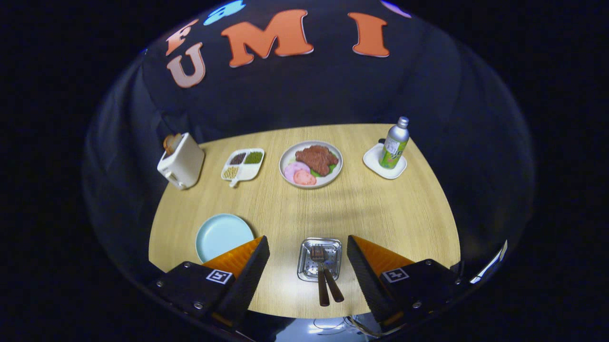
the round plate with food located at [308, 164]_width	20 cm
